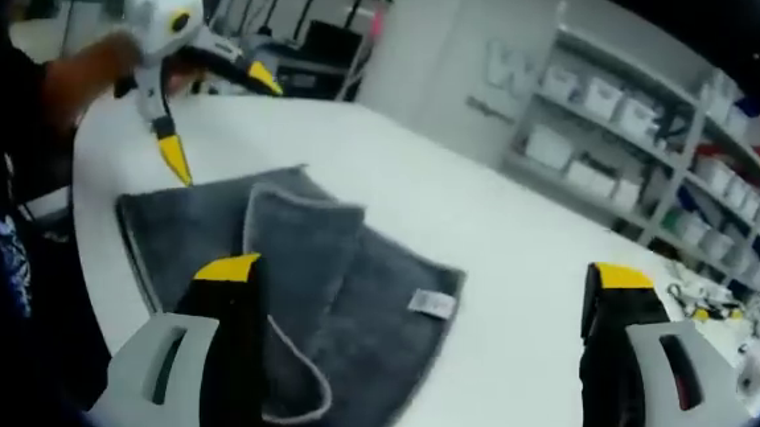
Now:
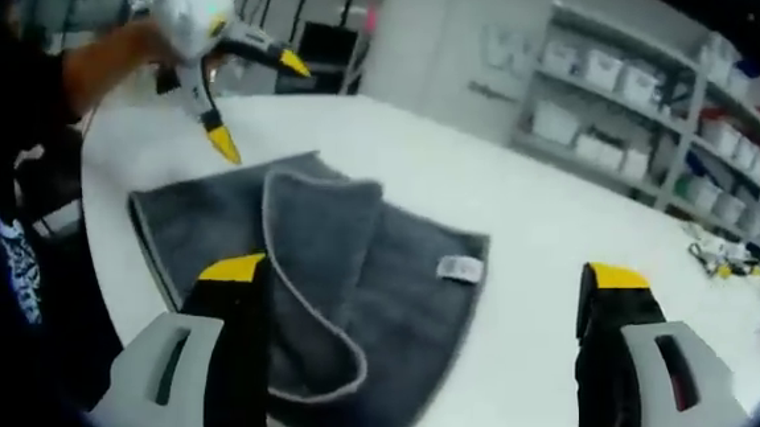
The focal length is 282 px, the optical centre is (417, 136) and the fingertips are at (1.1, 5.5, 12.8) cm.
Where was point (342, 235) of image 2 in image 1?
[321, 261]
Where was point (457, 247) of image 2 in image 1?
[432, 282]
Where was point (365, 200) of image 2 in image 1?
[347, 224]
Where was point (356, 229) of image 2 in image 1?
[335, 255]
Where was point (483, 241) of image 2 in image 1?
[458, 277]
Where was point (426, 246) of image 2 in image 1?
[402, 278]
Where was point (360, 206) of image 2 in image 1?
[341, 231]
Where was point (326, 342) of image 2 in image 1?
[295, 369]
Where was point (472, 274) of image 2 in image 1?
[443, 310]
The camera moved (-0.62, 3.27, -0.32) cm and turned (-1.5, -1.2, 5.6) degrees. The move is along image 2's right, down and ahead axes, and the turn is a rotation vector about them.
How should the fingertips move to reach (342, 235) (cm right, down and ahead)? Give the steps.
Match in image 1: (321, 261)
Lens distortion: too large to triangulate
Depth ≈ 28.8 cm
Right of the camera ≈ -8.1 cm
Down from the camera ≈ 10.9 cm
Offset = (right, down, depth) − fingertips = (-8.1, 10.9, 28.8) − (1.1, 5.5, 12.8) = (-9.2, 5.4, 16.0) cm
Between the fingers? no
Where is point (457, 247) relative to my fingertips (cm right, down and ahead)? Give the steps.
Match in image 1: (432, 282)
Lens distortion: too large to triangulate
Depth ≈ 34.9 cm
Right of the camera ≈ 5.4 cm
Down from the camera ≈ 14.7 cm
Offset = (right, down, depth) − fingertips = (5.4, 14.7, 34.9) − (1.1, 5.5, 12.8) = (4.3, 9.2, 22.1) cm
Between the fingers? no
